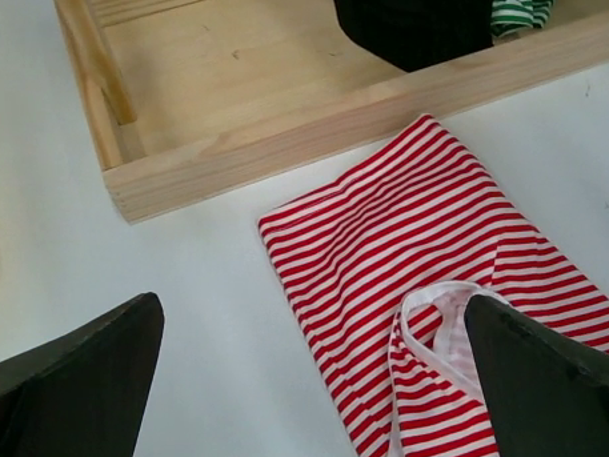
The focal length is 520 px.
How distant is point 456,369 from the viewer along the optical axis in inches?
12.61

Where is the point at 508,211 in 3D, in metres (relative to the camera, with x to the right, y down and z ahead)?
(0.148, -0.013, 0.371)

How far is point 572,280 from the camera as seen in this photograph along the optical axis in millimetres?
376

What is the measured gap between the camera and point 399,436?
321mm

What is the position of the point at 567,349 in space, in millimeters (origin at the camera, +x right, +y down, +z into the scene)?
(51, 24, 99)

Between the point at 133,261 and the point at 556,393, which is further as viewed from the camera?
the point at 133,261

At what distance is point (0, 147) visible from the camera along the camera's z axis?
17.61 inches

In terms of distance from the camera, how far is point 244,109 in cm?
45.8

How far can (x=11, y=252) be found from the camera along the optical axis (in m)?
0.40

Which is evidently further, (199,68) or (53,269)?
(199,68)

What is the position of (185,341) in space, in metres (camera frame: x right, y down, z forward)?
(-0.083, 0.079, 0.364)

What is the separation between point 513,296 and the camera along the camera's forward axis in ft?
1.16

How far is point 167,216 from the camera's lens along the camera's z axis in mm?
413

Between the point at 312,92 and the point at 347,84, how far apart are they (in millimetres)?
33

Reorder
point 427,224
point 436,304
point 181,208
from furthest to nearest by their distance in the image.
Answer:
1. point 181,208
2. point 427,224
3. point 436,304

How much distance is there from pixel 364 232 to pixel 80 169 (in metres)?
0.24

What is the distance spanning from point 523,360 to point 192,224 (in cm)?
33.1

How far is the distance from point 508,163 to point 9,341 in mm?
407

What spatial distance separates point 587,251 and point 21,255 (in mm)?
433

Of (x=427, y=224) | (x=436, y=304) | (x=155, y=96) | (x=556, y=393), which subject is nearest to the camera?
(x=556, y=393)

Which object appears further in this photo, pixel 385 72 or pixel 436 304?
pixel 385 72

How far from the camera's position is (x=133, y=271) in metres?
0.39

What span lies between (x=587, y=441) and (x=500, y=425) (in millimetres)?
42
